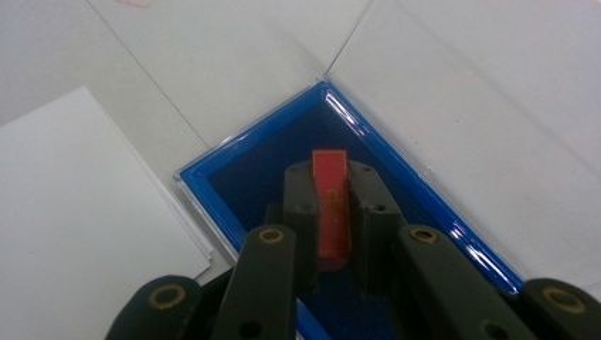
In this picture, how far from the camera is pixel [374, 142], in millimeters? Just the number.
141
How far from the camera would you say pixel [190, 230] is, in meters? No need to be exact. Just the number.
0.13
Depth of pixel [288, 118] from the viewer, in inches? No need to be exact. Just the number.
6
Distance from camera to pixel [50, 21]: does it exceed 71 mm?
Yep.
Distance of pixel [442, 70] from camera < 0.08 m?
Nope.
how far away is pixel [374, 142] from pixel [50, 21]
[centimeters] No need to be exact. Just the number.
18
